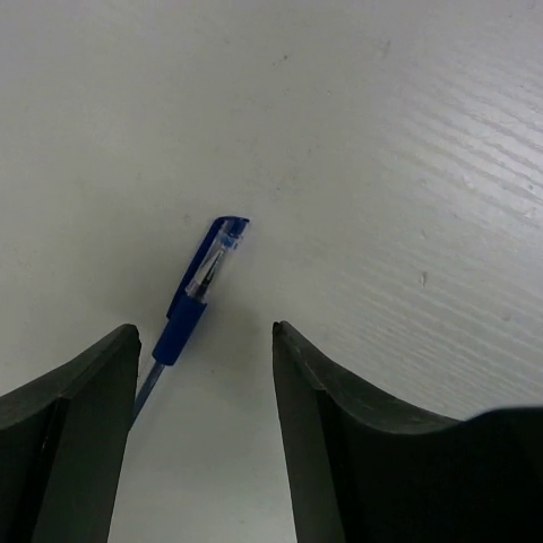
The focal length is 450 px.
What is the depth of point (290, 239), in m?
0.168
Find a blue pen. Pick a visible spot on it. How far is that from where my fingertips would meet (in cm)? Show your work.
Where the fingertips would meet: at (204, 332), depth ≈ 14.9 cm
Blue pen: at (189, 302), depth ≈ 17.7 cm
Ahead = object depth - fingertip depth = 17.7 - 14.9 = 2.8 cm
Right of the fingertips ≈ -0.7 cm
Down from the fingertips ≈ -0.8 cm
Total distance = sqrt(ahead^2 + right^2 + down^2) = sqrt(2.8^2 + (-0.7)^2 + (-0.8)^2) = 3.0 cm
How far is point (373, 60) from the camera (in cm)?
15.4
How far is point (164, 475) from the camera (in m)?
0.192
